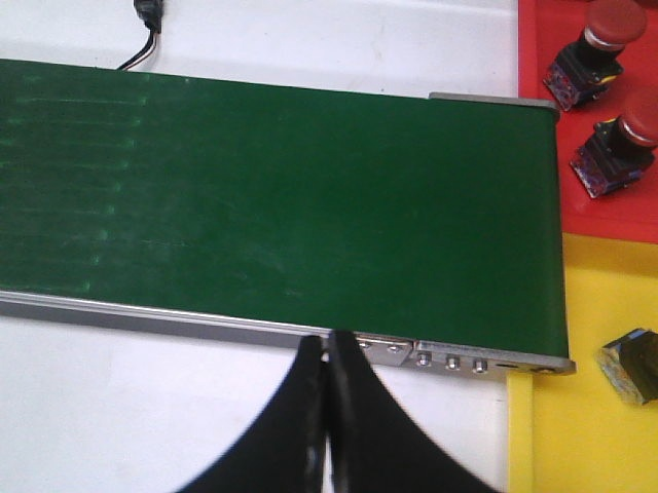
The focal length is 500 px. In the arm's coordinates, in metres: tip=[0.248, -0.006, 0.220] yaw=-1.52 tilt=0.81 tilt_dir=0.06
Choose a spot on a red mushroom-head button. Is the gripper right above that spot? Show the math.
Red mushroom-head button: pixel (618, 21)
Where the gripper would land: (343, 427)
Gap right in the image ~ 0.180 m
Gap up in the image ~ 0.234 m
Image right, in the arm's axes = (cos(yaw), sin(yaw)) = (cos(-1.52), sin(-1.52)) = (0.051, -0.999)
Image up, in the arm's axes = (-sin(yaw), cos(yaw)) = (0.999, 0.051)
Move = gap right * image right + gap up * image up = 0.180 * (0.051, -0.999) + 0.234 * (0.999, 0.051) = (0.243, -0.168) m
New position = tip + move = (0.248, -0.006) + (0.243, -0.168) = (0.491, -0.174) m
Length of the move = sqrt(0.243**2 + (-0.168)**2) = 0.295 m
Lined up (within 0.02 m)? 0.295 >= 0.02, so no
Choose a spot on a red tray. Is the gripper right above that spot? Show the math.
Red tray: pixel (624, 215)
Where the gripper would land: (343, 427)
Gap right in the image ~ 0.196 m
Gap up in the image ~ 0.138 m
Image right, in the arm's axes = (cos(yaw), sin(yaw)) = (cos(-1.52), sin(-1.52)) = (0.051, -0.999)
Image up, in the arm's axes = (-sin(yaw), cos(yaw)) = (0.999, 0.051)
Move = gap right * image right + gap up * image up = 0.196 * (0.051, -0.999) + 0.138 * (0.999, 0.051) = (0.148, -0.189) m
New position = tip + move = (0.248, -0.006) + (0.148, -0.189) = (0.396, -0.195) m
Length of the move = sqrt(0.148**2 + (-0.189)**2) = 0.240 m
Lined up (within 0.02 m)? 0.240 >= 0.02, so no
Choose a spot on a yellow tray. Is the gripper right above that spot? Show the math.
Yellow tray: pixel (579, 441)
Where the gripper would land: (343, 427)
Gap right in the image ~ 0.136 m
Gap up in the image ~ -0.004 m
Image right, in the arm's axes = (cos(yaw), sin(yaw)) = (cos(-1.52), sin(-1.52)) = (0.051, -0.999)
Image up, in the arm's axes = (-sin(yaw), cos(yaw)) = (0.999, 0.051)
Move = gap right * image right + gap up * image up = 0.136 * (0.051, -0.999) + (-0.004) * (0.999, 0.051) = (0.003, -0.136) m
New position = tip + move = (0.248, -0.006) + (0.003, -0.136) = (0.251, -0.142) m
Length of the move = sqrt(0.003**2 + (-0.136)**2) = 0.136 m
Lined up (within 0.02 m)? 0.136 >= 0.02, so no
